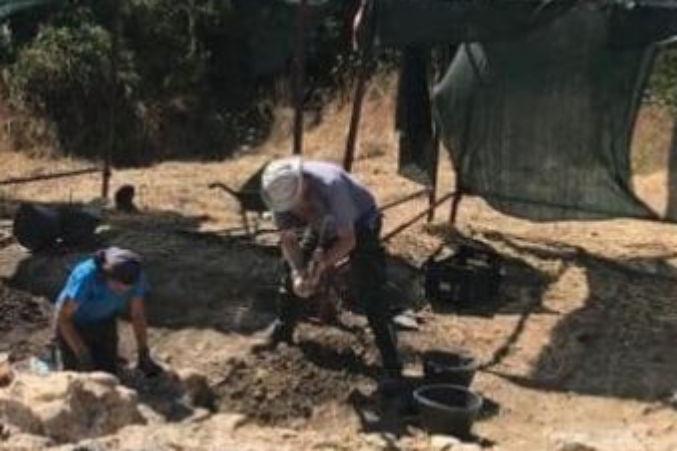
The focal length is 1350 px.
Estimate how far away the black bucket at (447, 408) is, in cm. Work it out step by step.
Endpoints: (412, 404), (483, 404)
Physical size: about 34.4 cm
Apparent size = 483 - 412 = 71 px
Distance = focal length * physical size / apparent size = 1350 * 34.4 / 71 = 654.1 cm
